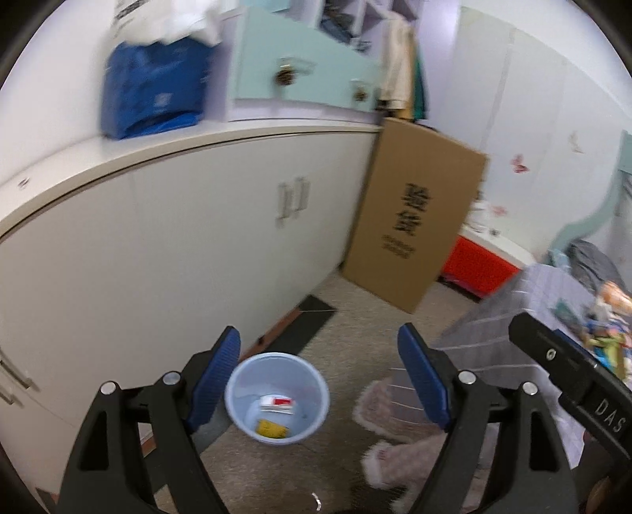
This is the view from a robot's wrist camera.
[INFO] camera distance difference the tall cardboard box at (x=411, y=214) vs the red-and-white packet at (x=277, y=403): 23.3 centimeters
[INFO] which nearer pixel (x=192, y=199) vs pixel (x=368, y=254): Pixel (x=192, y=199)
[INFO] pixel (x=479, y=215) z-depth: 117.7 centimeters
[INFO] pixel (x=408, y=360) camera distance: 9.9 centimeters
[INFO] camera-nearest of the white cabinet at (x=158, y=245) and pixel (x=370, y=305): The white cabinet at (x=158, y=245)
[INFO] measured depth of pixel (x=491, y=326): 27.1 centimeters
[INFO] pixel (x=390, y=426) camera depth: 48.3 centimeters
